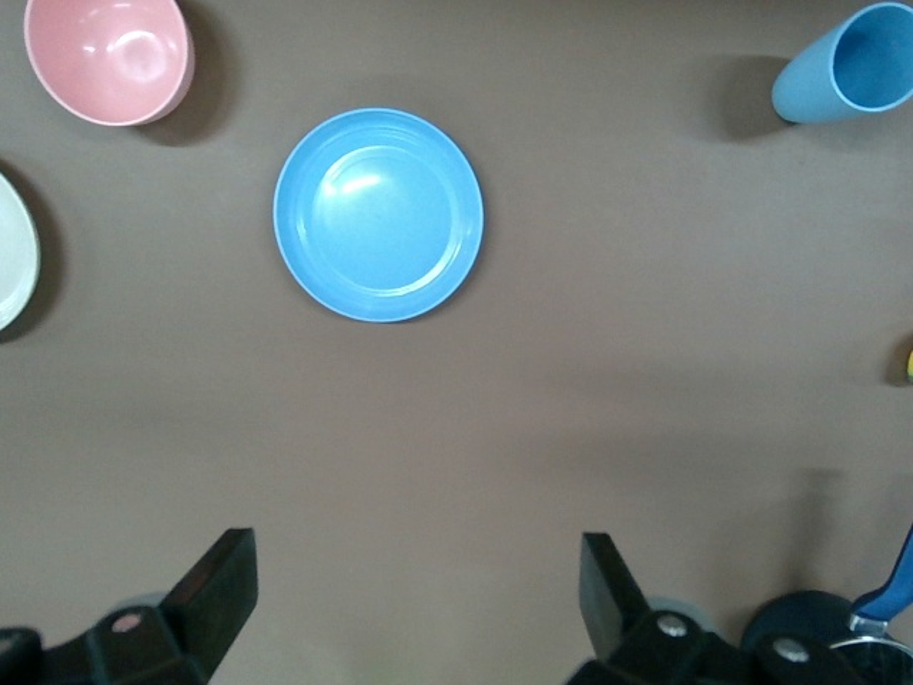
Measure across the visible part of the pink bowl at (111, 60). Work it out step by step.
Real span ≈ 14.1 cm
Edge pixels: (32, 62), (193, 62)
Apparent span = 193 - 32 = 161 px
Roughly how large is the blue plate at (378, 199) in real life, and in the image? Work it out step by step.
Real span ≈ 20.0 cm
Edge pixels: (378, 109), (378, 321)
Apparent span = 321 - 109 = 212 px
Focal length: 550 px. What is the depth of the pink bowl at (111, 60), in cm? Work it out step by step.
Depth = focal length × real span / apparent span = 550 × 14.1 / 161 = 48.2 cm
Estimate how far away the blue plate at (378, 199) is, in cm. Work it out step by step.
Depth = focal length × real span / apparent span = 550 × 20.0 / 212 = 51.9 cm
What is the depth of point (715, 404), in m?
0.580
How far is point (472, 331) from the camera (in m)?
0.565
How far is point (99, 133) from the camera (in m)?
0.529
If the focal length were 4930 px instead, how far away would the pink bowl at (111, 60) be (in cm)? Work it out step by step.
Depth = focal length × real span / apparent span = 4930 × 14.1 / 161 = 431.8 cm
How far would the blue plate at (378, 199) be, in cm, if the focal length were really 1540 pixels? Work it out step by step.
Depth = focal length × real span / apparent span = 1540 × 20.0 / 212 = 145.3 cm
